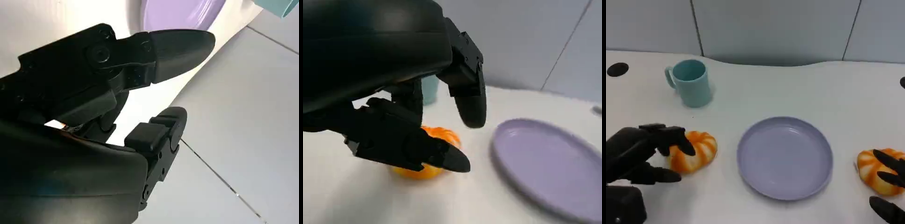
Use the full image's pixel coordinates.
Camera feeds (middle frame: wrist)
Q: Depth estimate for point x=321, y=162, please. (in m)
A: around 0.22m
Q: Is the camera closer to point x=327, y=140 than to point x=520, y=213? Write 1 for yes and 0 for no.
A: 0
Q: Distance of point x=520, y=213 relative to point x=350, y=151 (m)?
A: around 0.23m
Q: checking depth order, point x=339, y=172 or point x=539, y=135 nearer the camera?
A: point x=339, y=172
Q: Okay, point x=350, y=151 versus point x=560, y=152: which one's closer to the camera?
A: point x=350, y=151
Q: need distance point x=321, y=162 to point x=560, y=152
(in m)
A: around 0.35m
